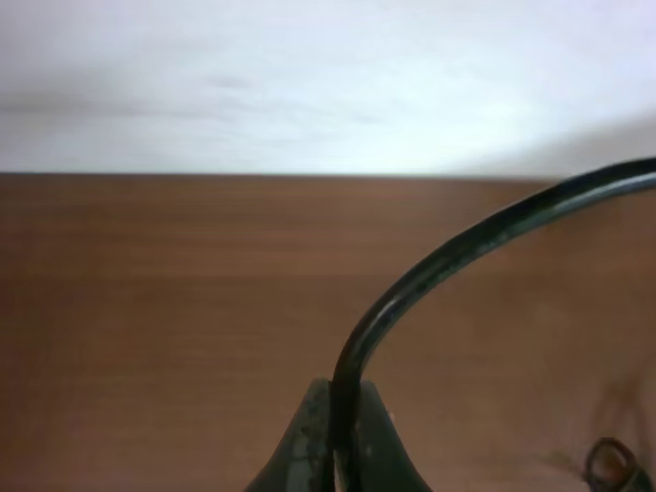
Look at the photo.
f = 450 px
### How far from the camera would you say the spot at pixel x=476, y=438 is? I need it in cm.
It's roughly 49.4 centimetres from the lens.

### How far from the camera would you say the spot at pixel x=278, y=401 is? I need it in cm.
It's roughly 50.6 centimetres from the lens.

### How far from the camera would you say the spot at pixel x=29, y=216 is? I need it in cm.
It's roughly 59.3 centimetres from the lens.

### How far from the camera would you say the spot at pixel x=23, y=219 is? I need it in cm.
It's roughly 59.1 centimetres from the lens.

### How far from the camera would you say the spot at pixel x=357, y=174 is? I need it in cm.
It's roughly 63.6 centimetres from the lens.

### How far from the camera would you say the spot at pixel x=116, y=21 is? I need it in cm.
It's roughly 40.9 centimetres from the lens.

